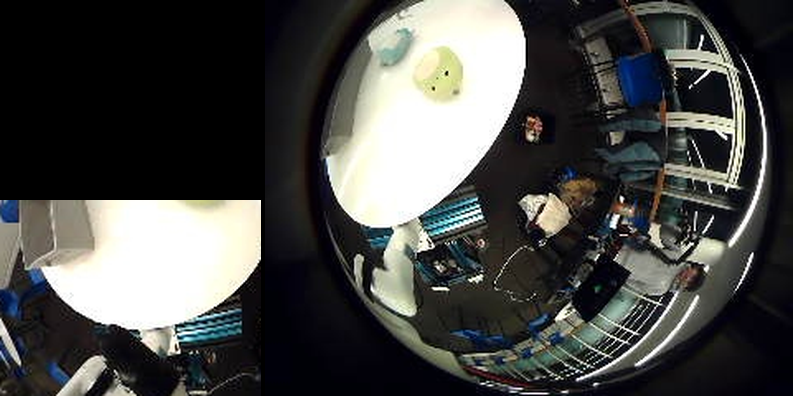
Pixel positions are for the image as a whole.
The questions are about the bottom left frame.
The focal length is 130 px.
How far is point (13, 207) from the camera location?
25.62 inches

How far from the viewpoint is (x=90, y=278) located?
0.478 metres

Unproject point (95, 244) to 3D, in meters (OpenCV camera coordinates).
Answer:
(-0.124, -0.185, 0.427)

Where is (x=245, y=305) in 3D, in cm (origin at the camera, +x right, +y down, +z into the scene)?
(92.1, 10.1, 85.3)

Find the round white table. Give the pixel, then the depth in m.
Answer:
(147,279), 0.389 m

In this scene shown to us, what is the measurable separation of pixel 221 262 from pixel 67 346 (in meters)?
2.438

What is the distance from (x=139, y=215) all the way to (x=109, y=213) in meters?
0.107

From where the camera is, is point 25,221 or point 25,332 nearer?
point 25,221

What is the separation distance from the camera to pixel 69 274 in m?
0.520

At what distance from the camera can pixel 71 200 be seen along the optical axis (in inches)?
12.76

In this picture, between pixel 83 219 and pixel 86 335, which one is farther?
pixel 86 335

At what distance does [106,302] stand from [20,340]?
115.31 inches

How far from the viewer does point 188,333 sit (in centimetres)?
44.9

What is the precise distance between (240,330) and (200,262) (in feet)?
0.946

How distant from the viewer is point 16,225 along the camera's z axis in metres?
1.662

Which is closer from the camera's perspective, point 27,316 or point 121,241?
point 121,241

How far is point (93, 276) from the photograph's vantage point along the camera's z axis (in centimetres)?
46.8

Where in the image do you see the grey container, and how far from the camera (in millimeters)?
(56, 218), 280 millimeters

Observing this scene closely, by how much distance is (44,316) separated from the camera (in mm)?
2200
